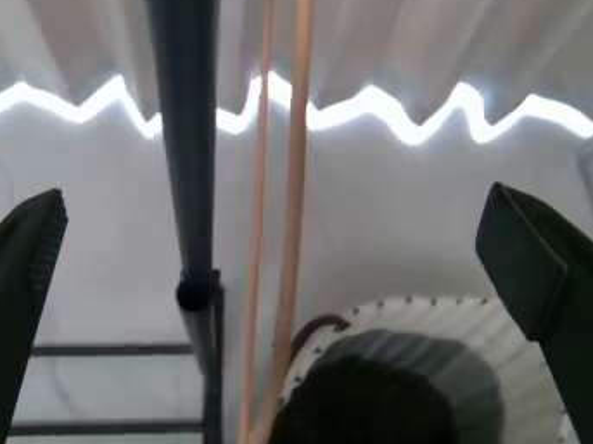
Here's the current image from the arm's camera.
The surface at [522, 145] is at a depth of 1344 mm.
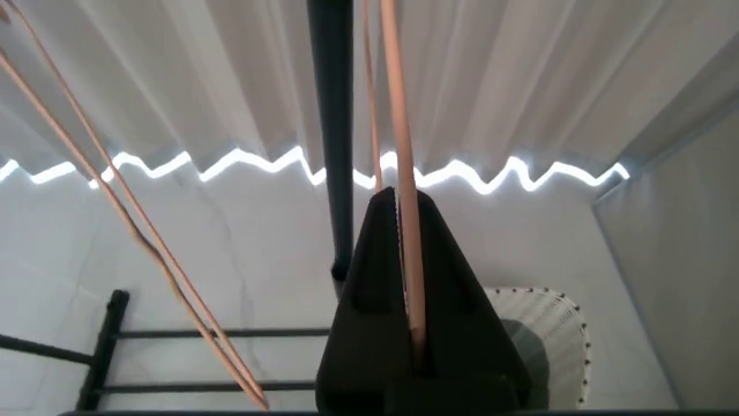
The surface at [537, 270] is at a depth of 1212 mm.
